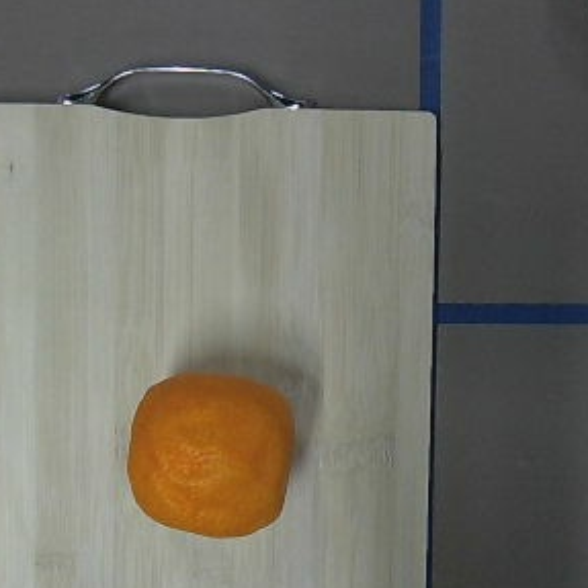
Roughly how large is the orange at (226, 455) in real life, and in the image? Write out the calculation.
Physical size ≈ 6.8 cm
Endpoints: (129, 445), (290, 463)
Size in the image = sqrt((290 - 129)^2 + (463 - 445)^2) = 162 px
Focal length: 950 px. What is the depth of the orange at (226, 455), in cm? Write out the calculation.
Distance = focal length * physical size / size in the image = 950 * 6.8 / 162 = 39.9 cm
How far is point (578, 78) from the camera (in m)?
0.452
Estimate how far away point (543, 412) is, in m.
0.466
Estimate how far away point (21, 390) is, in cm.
45.5
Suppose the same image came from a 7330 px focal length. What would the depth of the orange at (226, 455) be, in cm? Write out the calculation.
Distance = focal length * physical size / size in the image = 7330 * 6.8 / 162 = 307.7 cm
